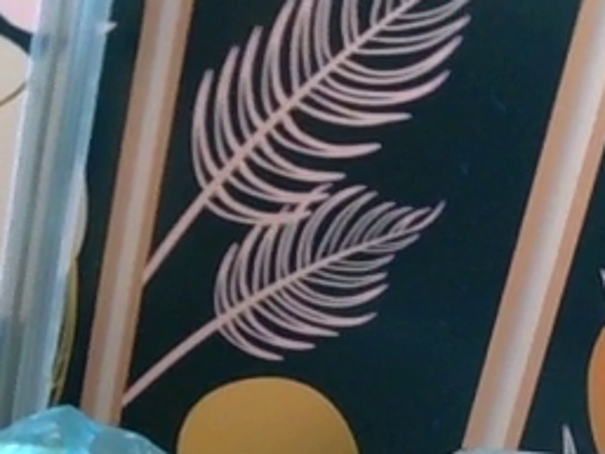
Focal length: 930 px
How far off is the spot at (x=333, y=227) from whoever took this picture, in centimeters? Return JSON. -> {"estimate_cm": 74.3}
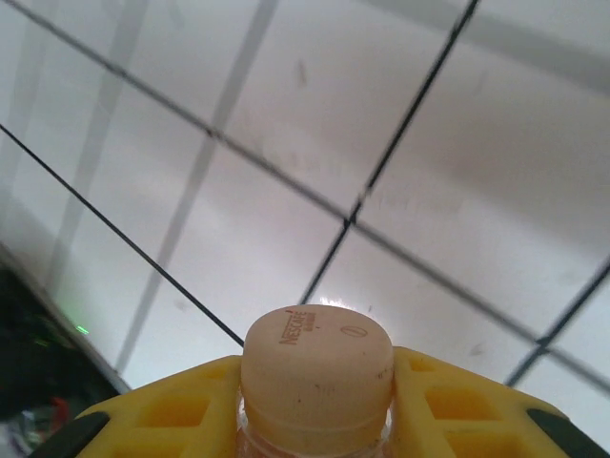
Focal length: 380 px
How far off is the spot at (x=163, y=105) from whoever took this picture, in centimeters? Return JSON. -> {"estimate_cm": 24.1}
